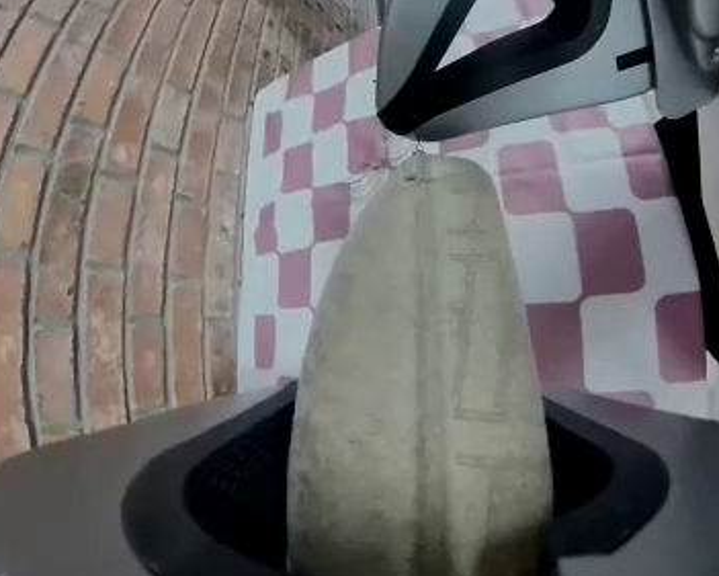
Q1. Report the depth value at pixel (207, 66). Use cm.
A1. 45.5 cm

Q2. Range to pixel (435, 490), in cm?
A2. 5.9 cm

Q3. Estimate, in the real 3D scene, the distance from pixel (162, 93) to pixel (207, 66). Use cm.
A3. 12.1 cm

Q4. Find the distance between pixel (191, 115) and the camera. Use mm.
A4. 439 mm

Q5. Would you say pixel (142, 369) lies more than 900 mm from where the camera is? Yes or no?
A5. no

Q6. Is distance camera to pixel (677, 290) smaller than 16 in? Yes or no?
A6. yes

